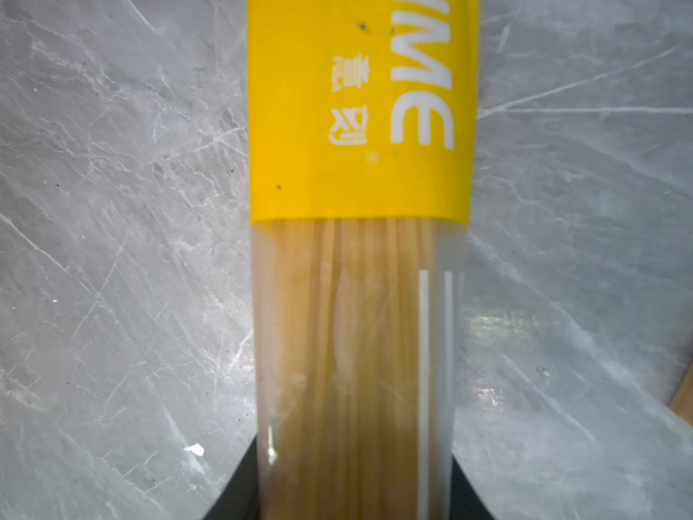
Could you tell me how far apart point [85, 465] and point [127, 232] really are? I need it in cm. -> Approximately 15.3 centimetres.
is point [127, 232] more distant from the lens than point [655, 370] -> yes
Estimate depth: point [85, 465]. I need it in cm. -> I'd estimate 20.4 centimetres.
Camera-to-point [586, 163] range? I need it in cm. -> Estimated at 12.2 centimetres.
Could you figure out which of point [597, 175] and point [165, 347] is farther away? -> Point [165, 347] lies farther out.
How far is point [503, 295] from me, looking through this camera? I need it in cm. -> Roughly 13.5 centimetres from the viewpoint.
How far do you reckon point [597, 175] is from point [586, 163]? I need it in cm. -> The distance is about 0.7 centimetres.
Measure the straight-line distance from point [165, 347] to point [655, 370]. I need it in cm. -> That's roughly 24.9 centimetres.
